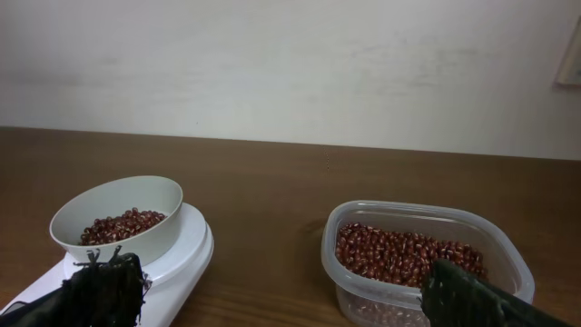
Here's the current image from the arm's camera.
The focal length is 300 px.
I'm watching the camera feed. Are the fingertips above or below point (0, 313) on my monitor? Above
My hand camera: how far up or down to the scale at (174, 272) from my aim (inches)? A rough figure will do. Down 6 in
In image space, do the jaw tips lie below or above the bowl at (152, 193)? Below
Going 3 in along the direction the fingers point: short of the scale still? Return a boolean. True
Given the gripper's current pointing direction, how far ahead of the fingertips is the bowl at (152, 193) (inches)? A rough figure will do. About 9 in
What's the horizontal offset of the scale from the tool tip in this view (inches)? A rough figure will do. Left 4 in
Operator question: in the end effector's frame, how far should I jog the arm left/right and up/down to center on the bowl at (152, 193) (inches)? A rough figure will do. Left 6 in, down 4 in
